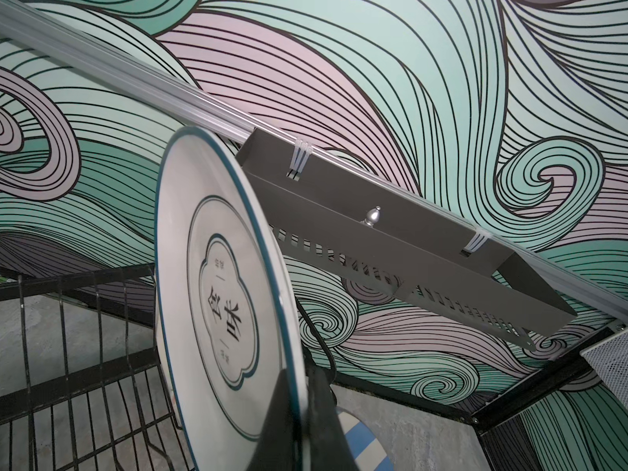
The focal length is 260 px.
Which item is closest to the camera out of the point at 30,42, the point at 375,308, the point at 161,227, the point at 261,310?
the point at 261,310

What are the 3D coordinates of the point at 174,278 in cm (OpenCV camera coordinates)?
(-9.6, 2.8, 17.8)

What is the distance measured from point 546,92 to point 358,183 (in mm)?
240

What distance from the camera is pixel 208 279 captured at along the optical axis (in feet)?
0.504

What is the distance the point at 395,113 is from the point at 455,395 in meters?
0.645

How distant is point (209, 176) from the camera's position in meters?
0.125

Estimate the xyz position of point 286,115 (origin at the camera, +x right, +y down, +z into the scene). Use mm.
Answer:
(-36, -144, 336)

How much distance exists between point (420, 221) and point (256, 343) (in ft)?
1.009

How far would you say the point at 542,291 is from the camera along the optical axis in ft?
1.142

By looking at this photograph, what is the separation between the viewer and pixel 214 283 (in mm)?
148

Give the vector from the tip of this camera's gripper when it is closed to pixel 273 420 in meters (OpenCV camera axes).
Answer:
(-0.004, -0.006, -0.029)

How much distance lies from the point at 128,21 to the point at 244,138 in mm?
171

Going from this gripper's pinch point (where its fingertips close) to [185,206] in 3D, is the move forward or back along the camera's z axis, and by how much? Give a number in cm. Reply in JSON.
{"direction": "forward", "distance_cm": 5.7}

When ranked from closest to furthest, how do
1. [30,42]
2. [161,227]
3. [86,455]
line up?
[86,455], [161,227], [30,42]

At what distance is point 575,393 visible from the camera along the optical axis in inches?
21.89

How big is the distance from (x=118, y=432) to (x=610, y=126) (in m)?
0.539

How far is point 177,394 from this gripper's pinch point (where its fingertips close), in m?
0.142

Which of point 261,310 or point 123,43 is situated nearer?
point 261,310

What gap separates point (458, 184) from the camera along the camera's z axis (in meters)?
0.387

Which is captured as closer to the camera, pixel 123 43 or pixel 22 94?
pixel 123 43

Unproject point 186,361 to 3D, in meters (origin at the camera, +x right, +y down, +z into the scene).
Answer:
(-0.090, 0.083, 0.183)

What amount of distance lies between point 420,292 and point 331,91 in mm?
240

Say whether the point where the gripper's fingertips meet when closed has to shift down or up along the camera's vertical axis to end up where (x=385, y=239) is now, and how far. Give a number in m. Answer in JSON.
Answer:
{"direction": "up", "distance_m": 0.046}

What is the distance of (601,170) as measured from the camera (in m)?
0.377

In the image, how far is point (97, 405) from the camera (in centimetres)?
34.2

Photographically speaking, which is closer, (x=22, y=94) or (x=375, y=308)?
(x=22, y=94)

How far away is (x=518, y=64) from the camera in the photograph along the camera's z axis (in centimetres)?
31.2
